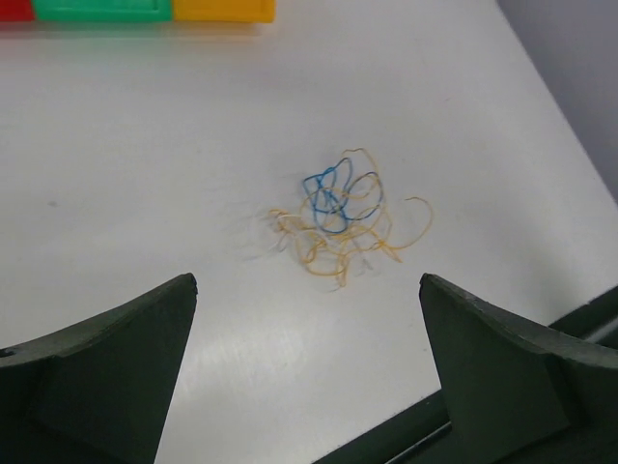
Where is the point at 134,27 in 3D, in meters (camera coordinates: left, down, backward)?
(0.187, -0.224, -0.400)

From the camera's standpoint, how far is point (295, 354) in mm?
342

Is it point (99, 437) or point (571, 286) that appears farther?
point (571, 286)

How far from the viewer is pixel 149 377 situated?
0.106 metres

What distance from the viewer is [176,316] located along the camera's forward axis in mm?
126

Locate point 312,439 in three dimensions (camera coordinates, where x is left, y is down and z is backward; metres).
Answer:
(-0.002, 0.172, -0.322)

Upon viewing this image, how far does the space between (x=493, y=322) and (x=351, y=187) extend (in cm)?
35.0

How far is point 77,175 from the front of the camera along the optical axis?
0.326 meters

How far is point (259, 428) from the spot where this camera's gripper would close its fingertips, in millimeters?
216

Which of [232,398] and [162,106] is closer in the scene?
[232,398]

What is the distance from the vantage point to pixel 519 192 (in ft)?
1.796

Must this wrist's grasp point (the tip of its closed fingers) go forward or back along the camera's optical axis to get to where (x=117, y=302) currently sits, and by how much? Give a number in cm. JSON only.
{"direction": "forward", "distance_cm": 15.4}

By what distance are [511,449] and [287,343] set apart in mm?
273

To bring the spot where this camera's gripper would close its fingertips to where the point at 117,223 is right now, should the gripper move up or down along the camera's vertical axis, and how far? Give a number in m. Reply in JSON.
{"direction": "up", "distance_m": 0.029}

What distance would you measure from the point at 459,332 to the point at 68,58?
422 mm

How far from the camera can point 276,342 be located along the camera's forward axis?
34.0 centimetres

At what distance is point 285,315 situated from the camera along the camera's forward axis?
1.153ft

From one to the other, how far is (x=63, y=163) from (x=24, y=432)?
324mm

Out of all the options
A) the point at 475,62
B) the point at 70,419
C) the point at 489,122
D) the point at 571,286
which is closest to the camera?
the point at 70,419

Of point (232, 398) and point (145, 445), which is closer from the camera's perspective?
point (145, 445)

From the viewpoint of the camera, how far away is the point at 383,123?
0.492m

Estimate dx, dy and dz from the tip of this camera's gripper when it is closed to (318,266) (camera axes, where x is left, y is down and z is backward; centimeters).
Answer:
(-1.0, 1.1, -23.3)

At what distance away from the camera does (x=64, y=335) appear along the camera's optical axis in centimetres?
8.6

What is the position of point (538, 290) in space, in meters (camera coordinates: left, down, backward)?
(-0.298, 0.068, -0.491)

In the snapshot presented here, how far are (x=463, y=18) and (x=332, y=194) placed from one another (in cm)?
49.1

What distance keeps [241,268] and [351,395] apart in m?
0.156

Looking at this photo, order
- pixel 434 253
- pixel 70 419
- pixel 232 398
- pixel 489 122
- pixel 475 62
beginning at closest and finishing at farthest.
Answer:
pixel 70 419
pixel 232 398
pixel 434 253
pixel 489 122
pixel 475 62
